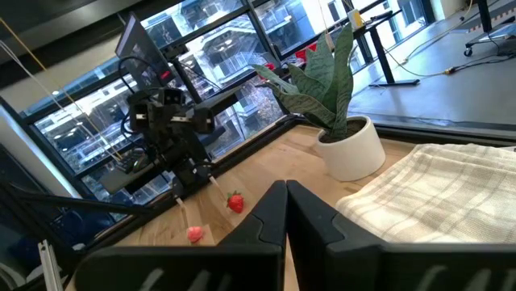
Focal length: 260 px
Q1. In a straight line, how far is the red strawberry located at (x=235, y=199) from the fingertips?
A1. About 42.5 centimetres.

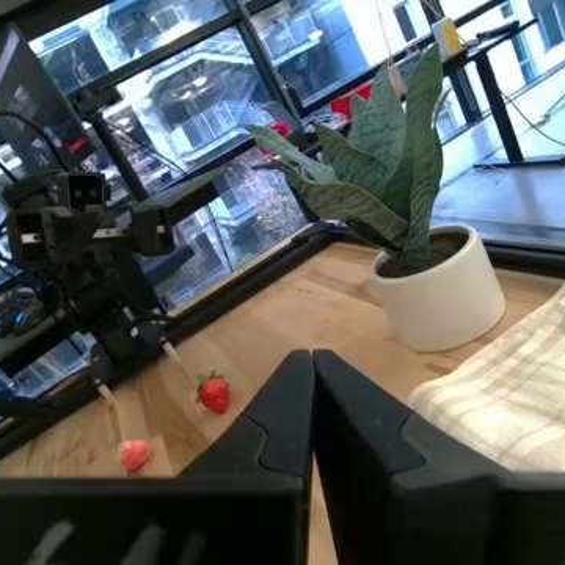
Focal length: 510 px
Q2. In a straight line, how far is the small strawberry located at (x=214, y=386) from the fingertips?
A2. About 42.6 centimetres.

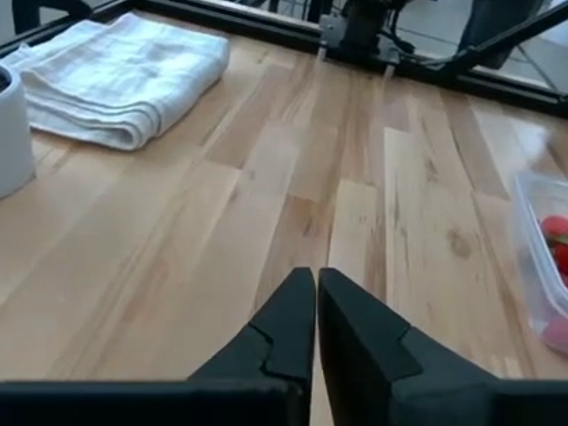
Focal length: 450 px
Q3. In a straight line, how far is the red strawberry located at (x=567, y=336) from the fingertips?
A3. About 26.3 centimetres.

